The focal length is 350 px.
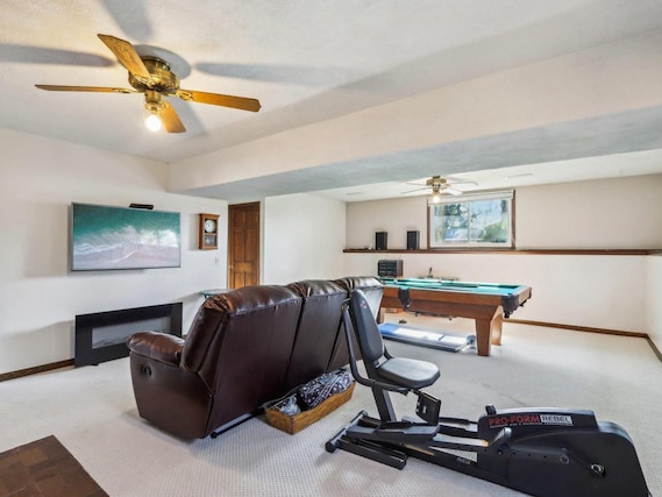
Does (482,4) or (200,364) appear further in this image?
(200,364)

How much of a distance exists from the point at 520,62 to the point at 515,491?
2.46 meters

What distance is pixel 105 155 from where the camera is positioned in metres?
3.98

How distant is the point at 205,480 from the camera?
6.14ft

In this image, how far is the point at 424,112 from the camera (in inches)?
104

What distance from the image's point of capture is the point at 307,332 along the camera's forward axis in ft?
8.49

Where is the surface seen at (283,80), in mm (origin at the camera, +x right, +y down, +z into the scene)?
(-330, -1150, 2390)

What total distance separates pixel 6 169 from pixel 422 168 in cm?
397

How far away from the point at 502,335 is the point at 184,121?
497cm

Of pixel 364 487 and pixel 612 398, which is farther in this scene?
pixel 612 398

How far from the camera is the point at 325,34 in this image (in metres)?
1.88

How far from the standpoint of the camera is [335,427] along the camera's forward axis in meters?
2.44

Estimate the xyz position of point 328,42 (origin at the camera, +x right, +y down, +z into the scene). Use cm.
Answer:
(-1, -115, 195)

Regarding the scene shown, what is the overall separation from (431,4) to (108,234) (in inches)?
149

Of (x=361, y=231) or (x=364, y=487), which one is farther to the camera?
(x=361, y=231)

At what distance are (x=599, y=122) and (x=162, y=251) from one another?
4400 millimetres

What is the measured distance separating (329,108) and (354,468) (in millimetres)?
2568

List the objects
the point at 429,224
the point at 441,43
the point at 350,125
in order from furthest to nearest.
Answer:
the point at 429,224
the point at 350,125
the point at 441,43

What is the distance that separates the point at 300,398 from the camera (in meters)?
2.57

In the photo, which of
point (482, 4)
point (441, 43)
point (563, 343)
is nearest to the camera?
point (482, 4)

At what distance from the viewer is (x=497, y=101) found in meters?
2.35

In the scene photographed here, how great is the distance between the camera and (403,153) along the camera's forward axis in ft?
9.17

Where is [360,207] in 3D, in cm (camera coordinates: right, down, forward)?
(68, -96, 828)
